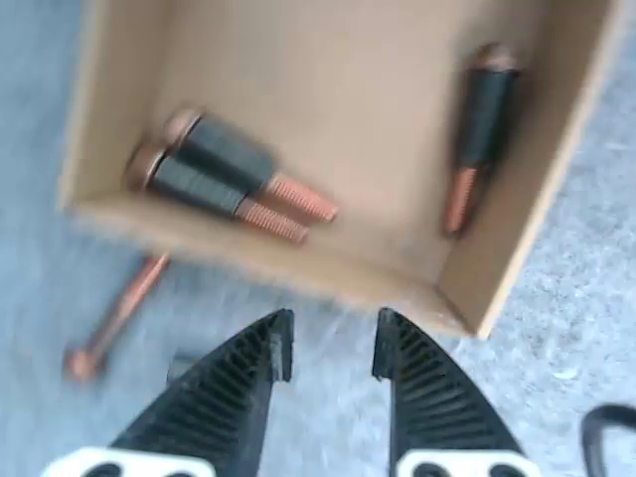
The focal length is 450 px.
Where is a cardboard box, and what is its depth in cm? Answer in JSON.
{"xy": [345, 84], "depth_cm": 18.5}
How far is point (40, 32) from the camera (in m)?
0.184
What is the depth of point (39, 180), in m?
0.197
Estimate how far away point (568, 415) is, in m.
0.225
